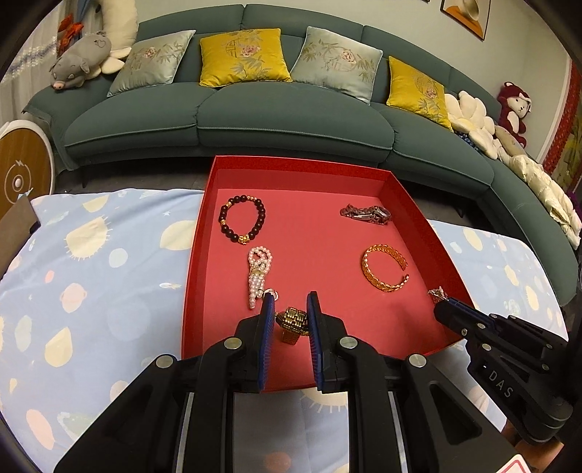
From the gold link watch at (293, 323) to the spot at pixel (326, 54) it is 1181 millimetres.
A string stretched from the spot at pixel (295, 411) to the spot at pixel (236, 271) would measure 132 millimetres.
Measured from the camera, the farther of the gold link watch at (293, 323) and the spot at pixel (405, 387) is the gold link watch at (293, 323).
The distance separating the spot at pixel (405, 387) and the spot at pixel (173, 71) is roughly 1251 millimetres.
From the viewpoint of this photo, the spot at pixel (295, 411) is 132 millimetres away.
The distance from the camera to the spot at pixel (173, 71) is 722 millimetres.
